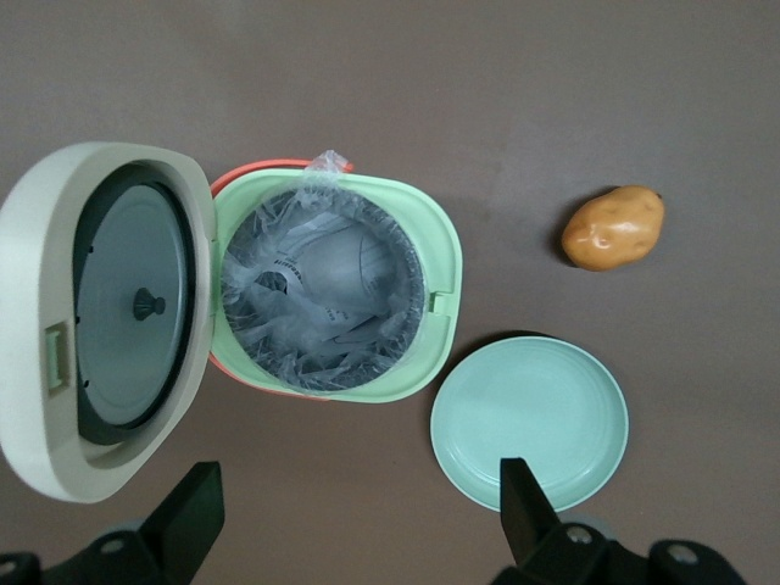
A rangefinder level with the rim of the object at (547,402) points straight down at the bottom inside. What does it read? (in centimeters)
2
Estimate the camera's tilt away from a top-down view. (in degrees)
12
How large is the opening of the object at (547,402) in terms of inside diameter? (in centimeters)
19
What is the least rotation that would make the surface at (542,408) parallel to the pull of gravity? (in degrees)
88
